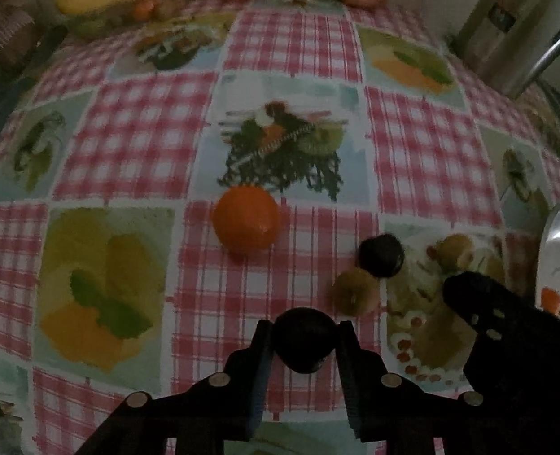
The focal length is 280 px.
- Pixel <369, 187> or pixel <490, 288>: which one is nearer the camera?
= pixel <490, 288>
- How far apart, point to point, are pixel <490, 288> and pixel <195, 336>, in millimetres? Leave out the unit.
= 178
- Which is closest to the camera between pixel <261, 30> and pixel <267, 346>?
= pixel <267, 346>
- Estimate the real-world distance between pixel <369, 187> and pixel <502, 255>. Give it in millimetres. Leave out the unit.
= 131
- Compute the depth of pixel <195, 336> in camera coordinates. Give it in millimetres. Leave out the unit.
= 145
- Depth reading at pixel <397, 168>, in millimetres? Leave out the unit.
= 189
